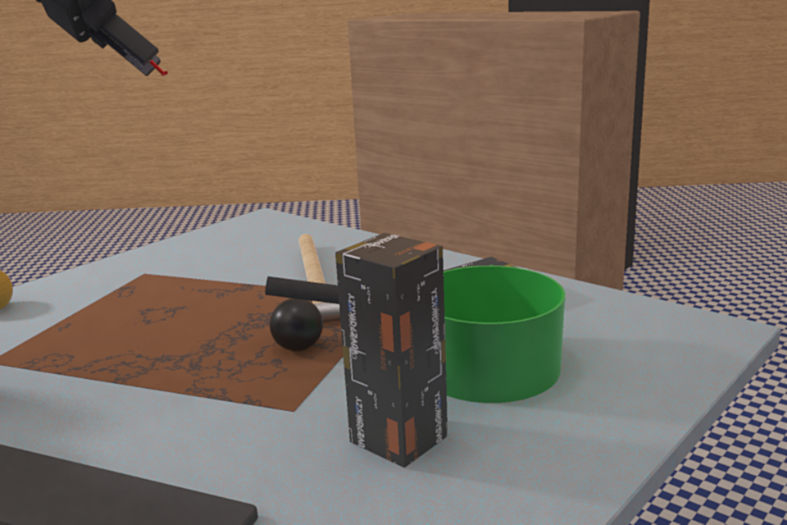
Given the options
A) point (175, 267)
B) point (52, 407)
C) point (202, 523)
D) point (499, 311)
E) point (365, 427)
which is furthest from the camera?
point (175, 267)

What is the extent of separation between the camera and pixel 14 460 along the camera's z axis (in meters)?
0.753

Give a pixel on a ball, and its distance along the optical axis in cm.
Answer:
[296,324], 93.3 cm

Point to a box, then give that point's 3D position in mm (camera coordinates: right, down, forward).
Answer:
(393, 345), at (0, 74, 690)

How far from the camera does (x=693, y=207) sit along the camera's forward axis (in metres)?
4.077

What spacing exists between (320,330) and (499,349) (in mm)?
249

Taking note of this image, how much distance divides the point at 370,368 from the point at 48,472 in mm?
320

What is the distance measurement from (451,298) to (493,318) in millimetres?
63

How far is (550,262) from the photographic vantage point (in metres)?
2.080

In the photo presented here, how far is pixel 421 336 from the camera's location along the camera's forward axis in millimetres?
710

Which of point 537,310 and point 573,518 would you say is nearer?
point 573,518

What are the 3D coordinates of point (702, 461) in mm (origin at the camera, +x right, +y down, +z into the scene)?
(800, 515, 2009)

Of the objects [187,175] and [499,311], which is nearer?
[499,311]

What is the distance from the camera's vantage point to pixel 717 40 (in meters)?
4.191

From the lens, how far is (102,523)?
2.157ft

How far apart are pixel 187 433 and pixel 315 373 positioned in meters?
0.169

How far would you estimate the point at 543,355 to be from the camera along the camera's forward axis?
2.727ft

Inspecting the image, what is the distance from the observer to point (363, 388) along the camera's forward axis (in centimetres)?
73.6

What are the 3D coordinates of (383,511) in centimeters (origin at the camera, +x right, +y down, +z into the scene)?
(-0.9, 21.6, 67.4)
